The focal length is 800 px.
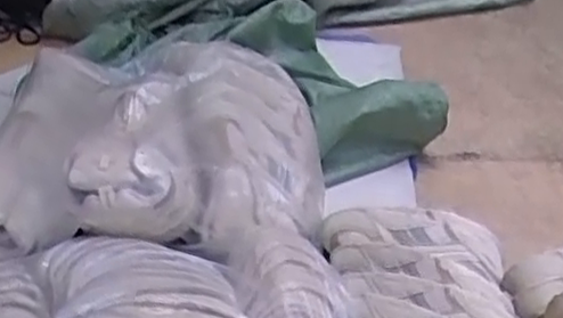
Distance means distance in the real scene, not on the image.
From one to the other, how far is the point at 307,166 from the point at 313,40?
579 millimetres

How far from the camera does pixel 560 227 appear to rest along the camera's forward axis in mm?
1161

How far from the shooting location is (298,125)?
1122 mm

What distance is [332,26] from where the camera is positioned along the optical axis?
1670 mm

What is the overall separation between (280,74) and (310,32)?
1.339 feet

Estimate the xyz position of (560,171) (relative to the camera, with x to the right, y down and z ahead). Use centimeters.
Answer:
(44.2, 2.0, 127.5)

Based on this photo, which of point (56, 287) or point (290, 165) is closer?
point (56, 287)

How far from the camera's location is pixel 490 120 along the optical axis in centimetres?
137.1

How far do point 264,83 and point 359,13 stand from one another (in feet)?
2.124

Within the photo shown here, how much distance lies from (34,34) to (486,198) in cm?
97.5

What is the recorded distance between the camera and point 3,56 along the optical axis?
1576 millimetres

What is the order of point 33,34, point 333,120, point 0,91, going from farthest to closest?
point 33,34
point 0,91
point 333,120

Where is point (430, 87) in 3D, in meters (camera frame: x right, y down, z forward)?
(0.232, -0.112, 1.246)

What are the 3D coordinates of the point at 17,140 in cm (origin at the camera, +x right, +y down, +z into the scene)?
(-34.4, -2.4, 104.5)

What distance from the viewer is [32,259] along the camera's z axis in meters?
0.957

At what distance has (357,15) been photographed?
1.715m

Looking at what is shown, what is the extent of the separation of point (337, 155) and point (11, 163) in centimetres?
46.9

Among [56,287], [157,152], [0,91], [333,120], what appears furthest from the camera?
[0,91]

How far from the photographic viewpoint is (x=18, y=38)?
5.364ft

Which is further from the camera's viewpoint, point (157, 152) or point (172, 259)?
point (157, 152)

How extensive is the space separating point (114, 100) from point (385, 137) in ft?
1.402

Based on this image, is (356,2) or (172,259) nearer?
(172,259)

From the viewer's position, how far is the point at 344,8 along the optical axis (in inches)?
67.41
